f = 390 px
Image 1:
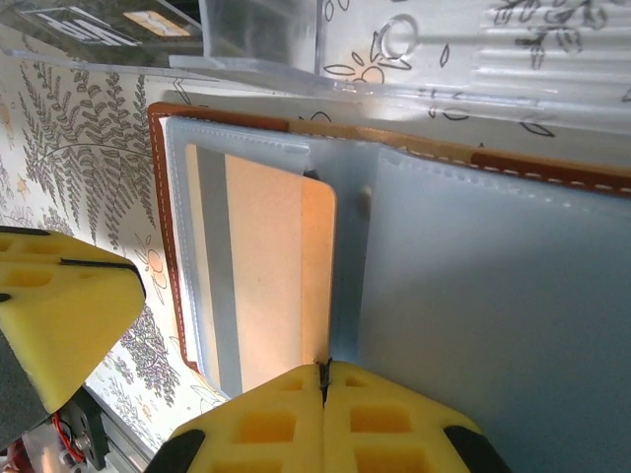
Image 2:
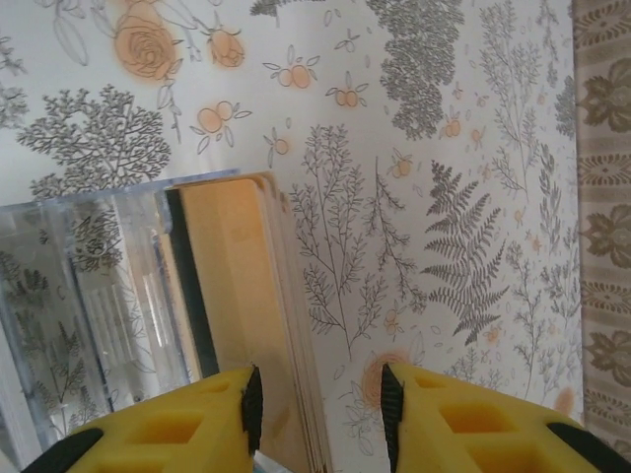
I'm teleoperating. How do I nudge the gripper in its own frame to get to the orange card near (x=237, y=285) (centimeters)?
2.3 centimetres left / 1.5 centimetres up / 2.1 centimetres forward.
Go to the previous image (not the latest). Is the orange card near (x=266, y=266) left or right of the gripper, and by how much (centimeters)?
1.4 centimetres left.
